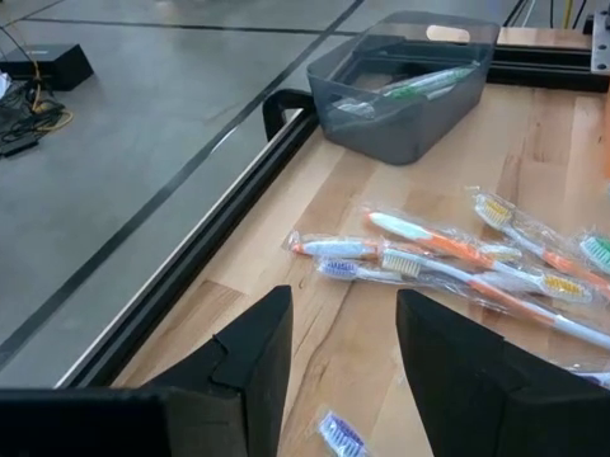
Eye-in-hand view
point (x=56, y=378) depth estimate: 4.2 ft
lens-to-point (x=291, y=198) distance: 1.4 ft
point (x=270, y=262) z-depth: 1.2 ft
